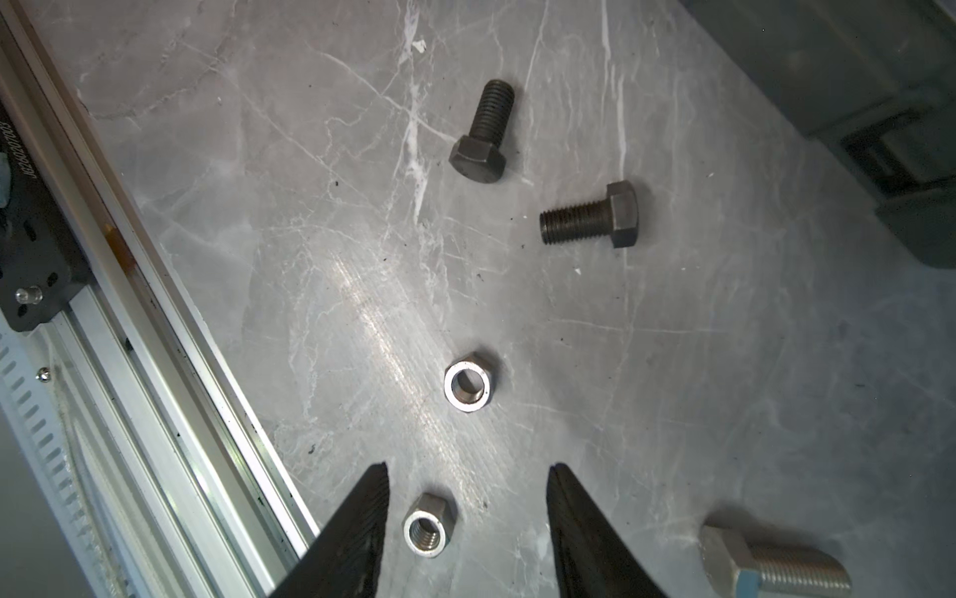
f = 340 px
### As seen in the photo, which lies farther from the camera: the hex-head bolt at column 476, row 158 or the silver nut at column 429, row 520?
Probably the silver nut.

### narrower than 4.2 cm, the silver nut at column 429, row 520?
Yes

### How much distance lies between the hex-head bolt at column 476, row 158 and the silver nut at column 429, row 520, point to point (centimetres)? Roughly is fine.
I'd say 17 cm.

